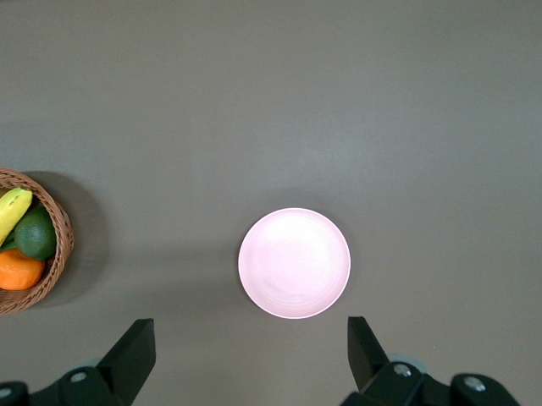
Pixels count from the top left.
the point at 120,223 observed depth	600 mm
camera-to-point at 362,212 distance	599 mm
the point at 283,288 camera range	596 mm
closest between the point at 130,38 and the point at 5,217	the point at 5,217
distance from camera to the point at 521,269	603 mm
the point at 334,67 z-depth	591 mm
